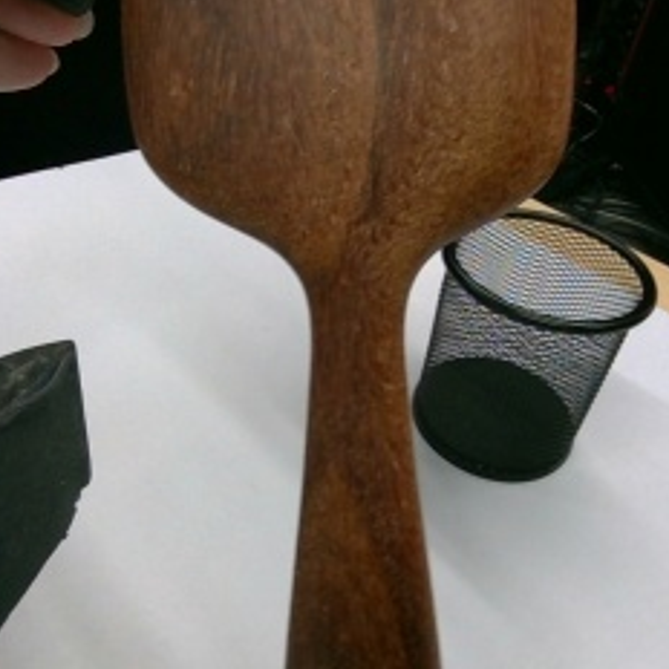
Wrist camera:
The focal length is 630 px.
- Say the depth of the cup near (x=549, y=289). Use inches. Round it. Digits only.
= 12
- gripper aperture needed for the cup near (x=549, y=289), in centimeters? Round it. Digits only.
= 8
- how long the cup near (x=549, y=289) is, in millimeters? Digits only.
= 123
